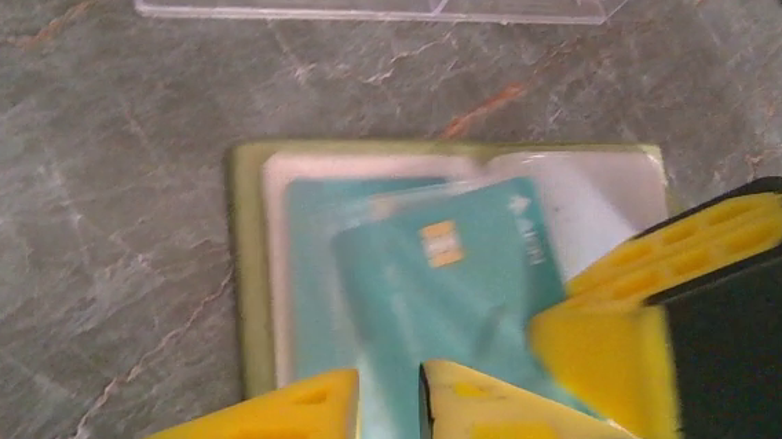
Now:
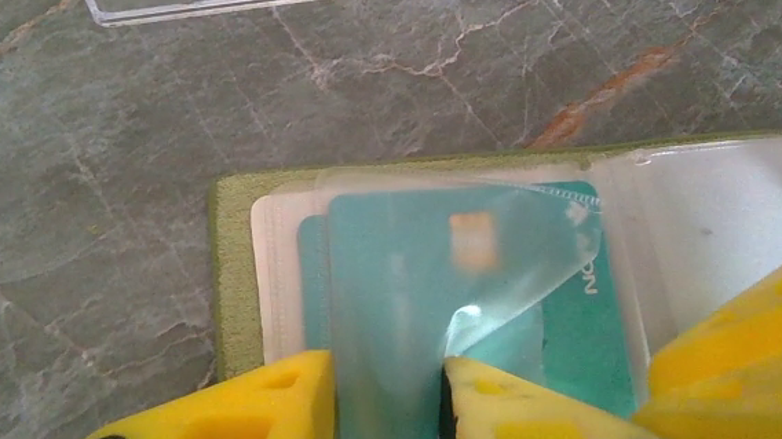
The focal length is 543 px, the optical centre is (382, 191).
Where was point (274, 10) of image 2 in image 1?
[269, 22]
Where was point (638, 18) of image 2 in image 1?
[502, 62]
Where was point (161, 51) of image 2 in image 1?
[188, 41]
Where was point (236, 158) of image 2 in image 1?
[244, 127]
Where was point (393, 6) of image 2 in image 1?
[350, 31]
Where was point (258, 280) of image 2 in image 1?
[263, 212]
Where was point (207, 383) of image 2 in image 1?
[227, 281]
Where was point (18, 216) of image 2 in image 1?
[84, 153]
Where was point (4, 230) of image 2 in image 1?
[74, 162]
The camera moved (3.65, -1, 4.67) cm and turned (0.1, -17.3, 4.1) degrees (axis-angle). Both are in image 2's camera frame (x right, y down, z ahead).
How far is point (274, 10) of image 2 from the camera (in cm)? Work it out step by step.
Same point in image 1: (269, 22)
Lens distortion: small
Corrected for the turn = (269, 22) rotated by (-0.1, 17.3, -4.1) degrees = (423, 29)
Shift in x = 423 − 274 = 149 px
Pixels from centre = 423 − 382 = 41 px
Depth = (focal length × move right − pixels from centre × move ahead) ÷ shift = (543 × 3.65 − 41 × 4.67) ÷ 149 = (1981.95 − 191.47) ÷ 149 = 1790.48 ÷ 149 = 12.0 cm
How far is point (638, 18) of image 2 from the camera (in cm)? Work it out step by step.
Same point in image 1: (502, 62)
Lens distortion: small
Corrected for the turn = (502, 62) rotated by (-0.1, 17.3, -4.1) degrees = (681, 32)
Shift in x = 681 − 638 = 43 px
Pixels from centre = 681 − 382 = 299 px
Depth = (focal length × move right − pixels from centre × move ahead) ÷ shift = (543 × 3.65 − 299 × 4.67) ÷ 43 = (1981.95 − 1396.33) ÷ 43 = 585.62 ÷ 43 = 13.6 cm
